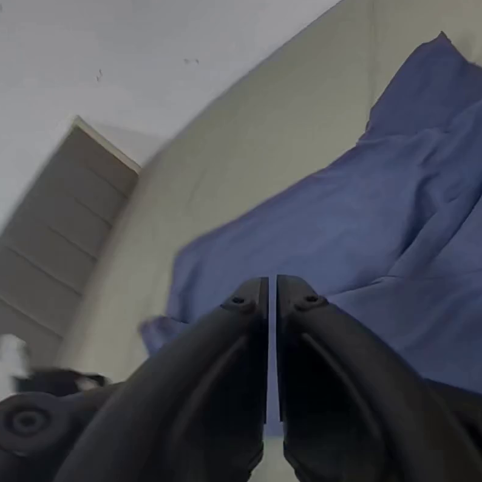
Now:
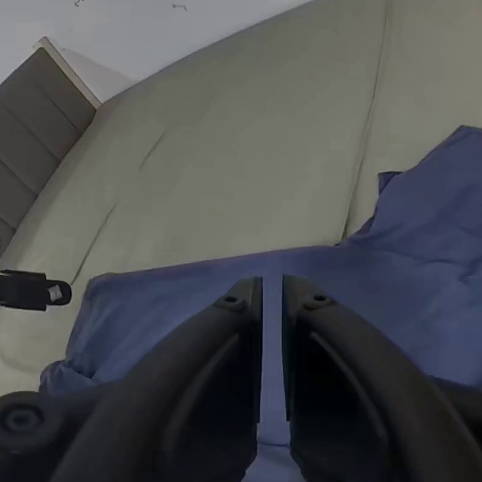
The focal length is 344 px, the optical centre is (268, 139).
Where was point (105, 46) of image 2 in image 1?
[134, 113]
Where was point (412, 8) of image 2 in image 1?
[392, 5]
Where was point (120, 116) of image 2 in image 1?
[160, 174]
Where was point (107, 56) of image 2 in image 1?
[138, 122]
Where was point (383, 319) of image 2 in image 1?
[408, 257]
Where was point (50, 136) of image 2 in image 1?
[99, 204]
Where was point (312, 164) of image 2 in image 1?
[330, 156]
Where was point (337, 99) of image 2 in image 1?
[342, 100]
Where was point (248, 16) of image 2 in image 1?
[256, 55]
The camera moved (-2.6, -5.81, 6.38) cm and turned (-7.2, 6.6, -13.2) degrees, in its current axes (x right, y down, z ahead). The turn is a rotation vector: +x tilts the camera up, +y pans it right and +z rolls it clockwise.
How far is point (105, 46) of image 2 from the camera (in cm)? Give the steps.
Same point in image 1: (134, 113)
Lens distortion: too large to triangulate
Depth ≈ 119.0 cm
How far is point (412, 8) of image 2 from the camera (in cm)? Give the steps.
Same point in image 1: (392, 5)
Lens distortion: too large to triangulate
Depth ≈ 64.5 cm
